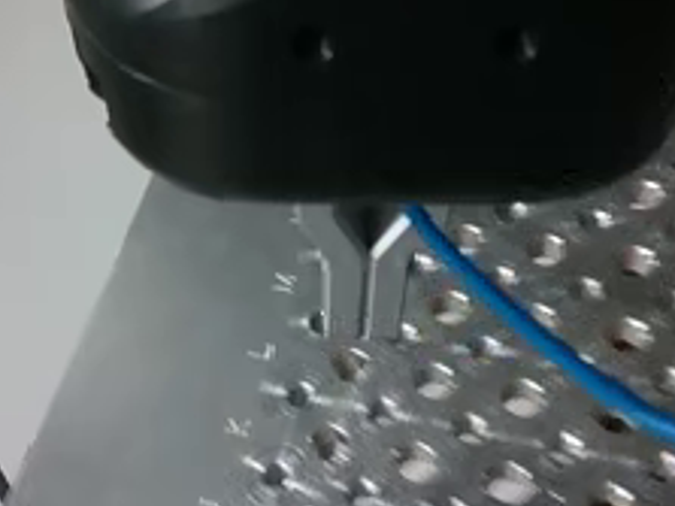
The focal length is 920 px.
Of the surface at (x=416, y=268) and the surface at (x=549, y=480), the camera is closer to the surface at (x=549, y=480).
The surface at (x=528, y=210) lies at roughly 9.4 inches from the camera.
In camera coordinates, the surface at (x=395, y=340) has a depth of 8.8 inches.
